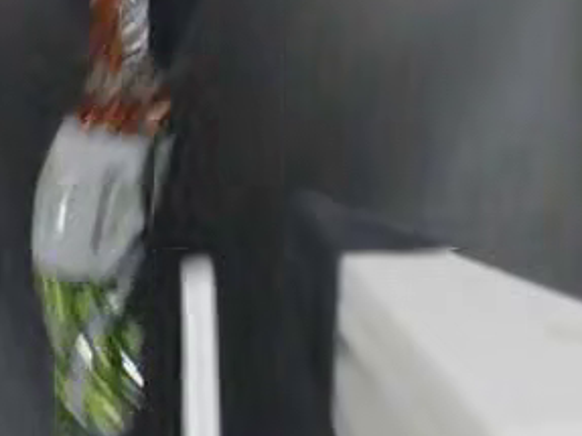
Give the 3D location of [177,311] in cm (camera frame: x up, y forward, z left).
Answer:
(-2.7, 37.1, 3.3)

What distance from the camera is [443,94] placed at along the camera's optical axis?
0.408 meters

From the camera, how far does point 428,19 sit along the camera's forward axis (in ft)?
1.374

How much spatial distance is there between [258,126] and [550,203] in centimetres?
9.0

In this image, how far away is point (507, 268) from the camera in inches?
15.19

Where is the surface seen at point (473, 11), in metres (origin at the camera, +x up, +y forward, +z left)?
(0.066, 0.422, -0.058)

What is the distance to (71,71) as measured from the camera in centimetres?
39.8

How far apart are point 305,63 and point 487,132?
0.060 meters

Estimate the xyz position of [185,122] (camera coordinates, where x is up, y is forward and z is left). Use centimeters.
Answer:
(2.9, 39.6, 3.2)

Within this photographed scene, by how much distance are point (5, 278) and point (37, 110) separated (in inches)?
2.21

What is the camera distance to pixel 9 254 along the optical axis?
372 millimetres

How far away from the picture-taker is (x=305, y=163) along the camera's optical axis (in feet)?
1.293

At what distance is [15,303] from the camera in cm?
36.6

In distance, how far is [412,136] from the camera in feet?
1.316

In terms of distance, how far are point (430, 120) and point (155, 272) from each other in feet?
0.323

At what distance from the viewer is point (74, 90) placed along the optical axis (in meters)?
0.396

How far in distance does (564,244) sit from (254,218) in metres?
0.091

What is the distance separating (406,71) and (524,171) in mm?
48
